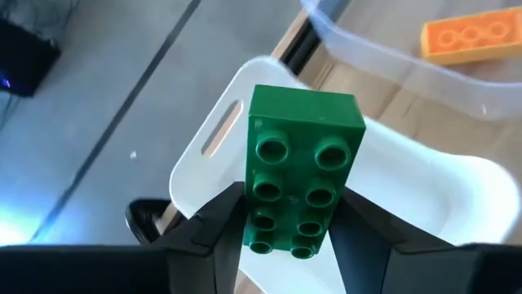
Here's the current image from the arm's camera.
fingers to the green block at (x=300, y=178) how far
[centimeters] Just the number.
3.0
